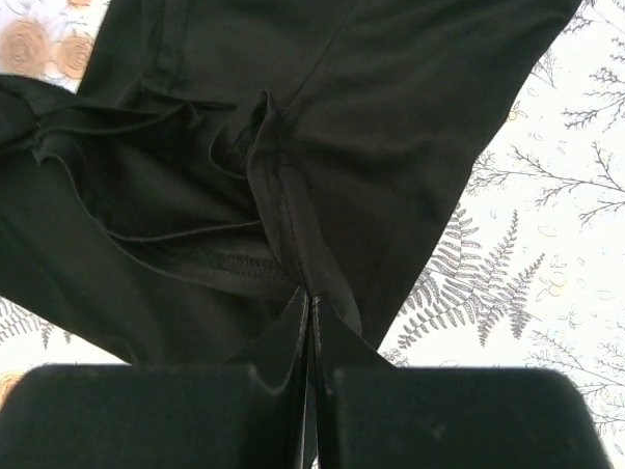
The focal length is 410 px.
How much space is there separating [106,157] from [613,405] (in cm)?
30.7

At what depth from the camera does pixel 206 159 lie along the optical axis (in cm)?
23.5

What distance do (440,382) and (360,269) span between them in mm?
201

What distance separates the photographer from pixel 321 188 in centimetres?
23.2

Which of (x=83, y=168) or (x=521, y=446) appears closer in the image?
(x=521, y=446)

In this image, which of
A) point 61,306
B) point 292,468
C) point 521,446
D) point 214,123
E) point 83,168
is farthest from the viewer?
point 61,306

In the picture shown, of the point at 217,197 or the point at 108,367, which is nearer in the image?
the point at 108,367

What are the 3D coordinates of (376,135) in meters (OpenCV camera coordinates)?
(0.035, -0.054, 0.225)

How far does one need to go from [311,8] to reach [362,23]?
0.030 m

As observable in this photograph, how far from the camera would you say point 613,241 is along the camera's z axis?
212 millimetres

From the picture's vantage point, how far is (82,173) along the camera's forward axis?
0.691ft

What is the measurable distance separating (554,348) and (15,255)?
322 millimetres

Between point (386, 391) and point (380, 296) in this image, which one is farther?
point (380, 296)

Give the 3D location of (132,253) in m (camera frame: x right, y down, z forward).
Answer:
(-0.099, 0.011, 0.224)

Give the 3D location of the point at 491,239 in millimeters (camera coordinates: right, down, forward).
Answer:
(99, 3, 223)

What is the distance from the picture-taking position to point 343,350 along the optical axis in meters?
0.087

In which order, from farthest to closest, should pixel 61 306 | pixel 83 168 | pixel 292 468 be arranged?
pixel 61 306 → pixel 83 168 → pixel 292 468

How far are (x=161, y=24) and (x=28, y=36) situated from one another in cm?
10.0

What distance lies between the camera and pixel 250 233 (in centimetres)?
22.7

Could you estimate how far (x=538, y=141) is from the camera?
21.6 centimetres

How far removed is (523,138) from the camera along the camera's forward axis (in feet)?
0.712

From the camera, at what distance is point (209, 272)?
0.225m

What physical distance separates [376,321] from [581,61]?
17.5 cm
